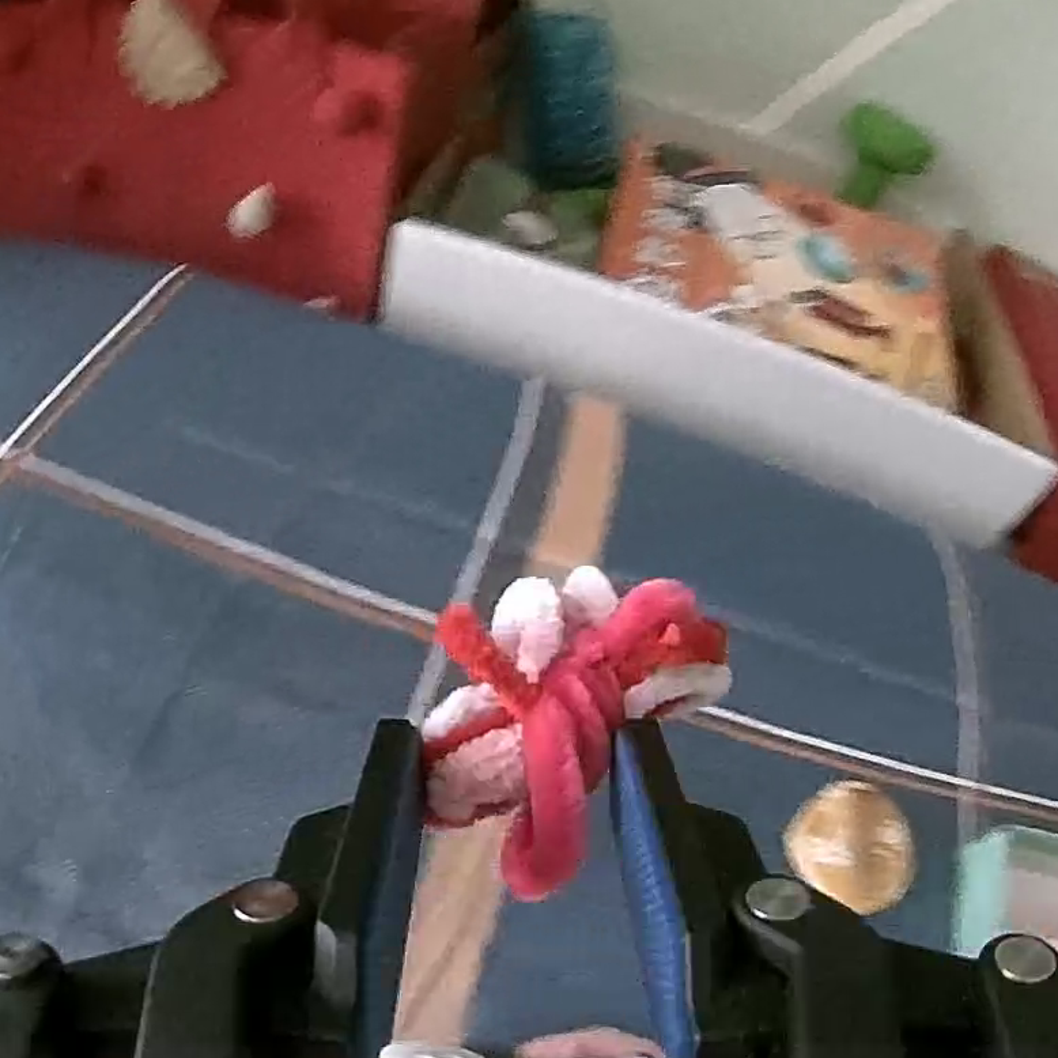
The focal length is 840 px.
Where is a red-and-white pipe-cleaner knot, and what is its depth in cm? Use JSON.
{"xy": [575, 662], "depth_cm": 12.5}
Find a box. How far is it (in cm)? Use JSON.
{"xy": [839, 282], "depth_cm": 49.8}
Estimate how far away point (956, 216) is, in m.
0.63
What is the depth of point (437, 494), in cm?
35.5
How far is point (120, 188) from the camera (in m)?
0.43
